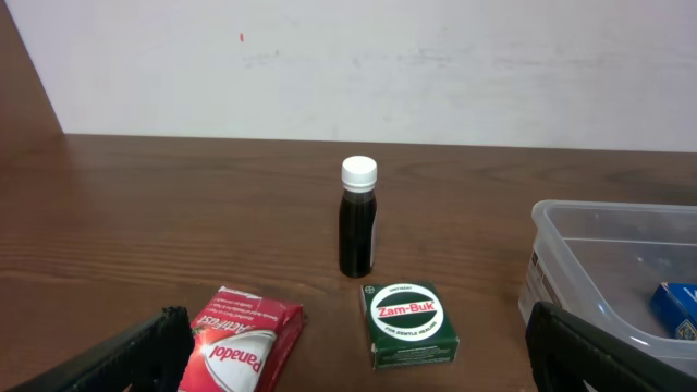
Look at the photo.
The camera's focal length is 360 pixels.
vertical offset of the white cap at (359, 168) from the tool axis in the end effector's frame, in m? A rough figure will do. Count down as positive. 0.03
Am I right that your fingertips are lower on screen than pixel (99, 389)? no
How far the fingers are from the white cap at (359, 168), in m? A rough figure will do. 0.20
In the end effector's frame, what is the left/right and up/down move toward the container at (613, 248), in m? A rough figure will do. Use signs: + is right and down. 0.21, 0.09
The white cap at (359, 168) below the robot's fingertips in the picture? no
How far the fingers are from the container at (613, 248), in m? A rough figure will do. 0.29
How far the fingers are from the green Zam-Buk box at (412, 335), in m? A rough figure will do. 0.18
